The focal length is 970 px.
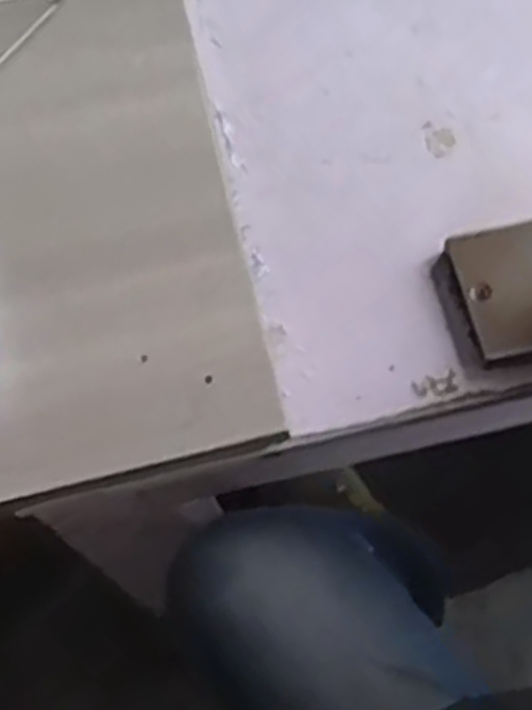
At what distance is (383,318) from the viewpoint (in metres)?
0.55

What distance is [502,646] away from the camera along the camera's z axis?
113.2 centimetres

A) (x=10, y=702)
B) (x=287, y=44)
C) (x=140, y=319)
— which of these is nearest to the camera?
(x=140, y=319)

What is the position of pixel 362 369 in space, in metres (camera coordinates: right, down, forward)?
(0.054, 0.008, 0.540)

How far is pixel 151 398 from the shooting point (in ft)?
1.72

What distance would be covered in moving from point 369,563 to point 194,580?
0.11 meters

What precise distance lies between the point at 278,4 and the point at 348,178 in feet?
0.48

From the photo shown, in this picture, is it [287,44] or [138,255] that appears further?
[287,44]

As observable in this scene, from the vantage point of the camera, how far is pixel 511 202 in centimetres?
57.1

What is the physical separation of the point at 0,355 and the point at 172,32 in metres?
0.24

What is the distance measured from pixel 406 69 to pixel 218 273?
0.653ft

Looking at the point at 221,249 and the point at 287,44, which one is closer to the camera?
the point at 221,249

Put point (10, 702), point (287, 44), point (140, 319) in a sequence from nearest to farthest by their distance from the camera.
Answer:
point (140, 319) → point (287, 44) → point (10, 702)

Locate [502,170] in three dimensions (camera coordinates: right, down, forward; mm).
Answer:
(144, -112, 585)

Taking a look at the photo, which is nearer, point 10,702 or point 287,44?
point 287,44

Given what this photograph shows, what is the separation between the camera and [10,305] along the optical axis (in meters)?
0.56

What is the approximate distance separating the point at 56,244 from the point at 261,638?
255 millimetres

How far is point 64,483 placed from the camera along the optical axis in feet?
1.65

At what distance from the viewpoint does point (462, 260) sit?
0.55 m

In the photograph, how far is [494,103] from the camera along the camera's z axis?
0.61 metres

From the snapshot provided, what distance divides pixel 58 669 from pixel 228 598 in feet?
1.66

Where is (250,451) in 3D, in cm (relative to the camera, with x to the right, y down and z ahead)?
(-0.8, 5.0, 51.0)

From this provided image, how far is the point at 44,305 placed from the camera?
55.9 centimetres
